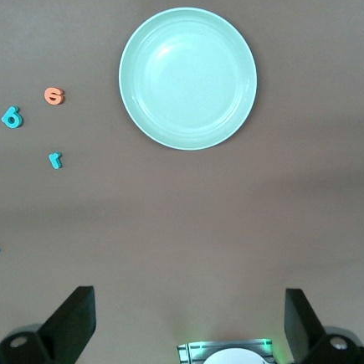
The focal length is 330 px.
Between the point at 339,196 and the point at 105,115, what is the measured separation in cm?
40.8

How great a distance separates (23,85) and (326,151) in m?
0.488

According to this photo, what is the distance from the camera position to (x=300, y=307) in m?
0.124

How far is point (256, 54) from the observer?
464 millimetres

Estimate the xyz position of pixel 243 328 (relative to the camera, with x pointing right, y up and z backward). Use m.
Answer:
(0.127, -0.298, -0.651)

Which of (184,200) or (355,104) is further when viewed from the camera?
(184,200)

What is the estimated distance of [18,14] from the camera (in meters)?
0.483

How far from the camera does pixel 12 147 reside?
1.832 ft

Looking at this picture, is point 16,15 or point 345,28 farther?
point 16,15

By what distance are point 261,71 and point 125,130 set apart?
23.1cm

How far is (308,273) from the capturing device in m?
0.590

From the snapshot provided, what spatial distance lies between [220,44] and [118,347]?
62.7cm

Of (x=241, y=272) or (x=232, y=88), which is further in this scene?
(x=241, y=272)

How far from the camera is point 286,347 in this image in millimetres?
660

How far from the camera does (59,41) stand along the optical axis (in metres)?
0.489

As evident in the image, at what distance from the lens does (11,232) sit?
0.620m

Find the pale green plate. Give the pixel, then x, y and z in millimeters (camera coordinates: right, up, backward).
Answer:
(187, 78), at (10, 155, -484)

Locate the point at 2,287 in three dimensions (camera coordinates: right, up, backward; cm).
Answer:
(-34.7, -20.6, -66.8)
